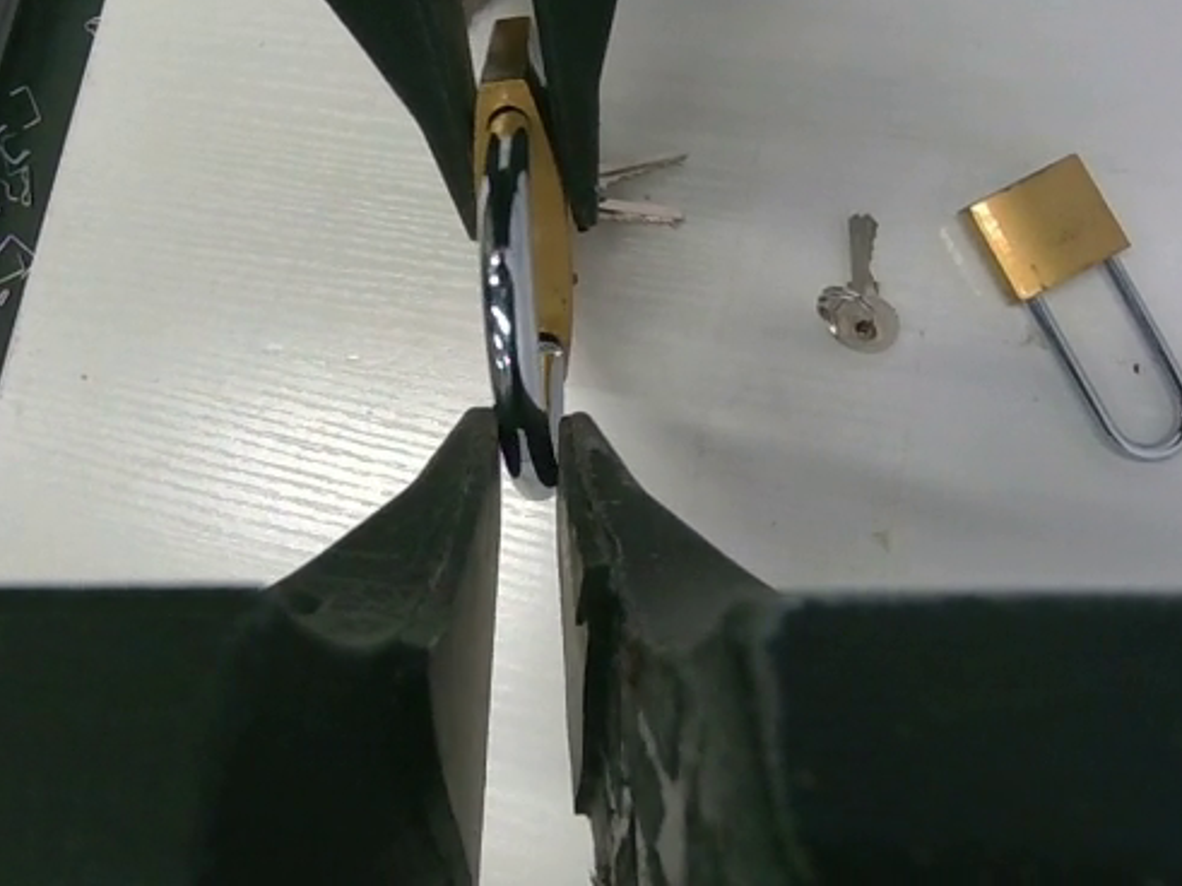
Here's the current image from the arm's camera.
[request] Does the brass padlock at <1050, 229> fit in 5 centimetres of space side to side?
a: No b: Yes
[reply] b
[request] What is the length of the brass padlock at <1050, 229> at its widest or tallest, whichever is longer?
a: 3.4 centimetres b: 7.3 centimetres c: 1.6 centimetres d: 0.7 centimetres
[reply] b
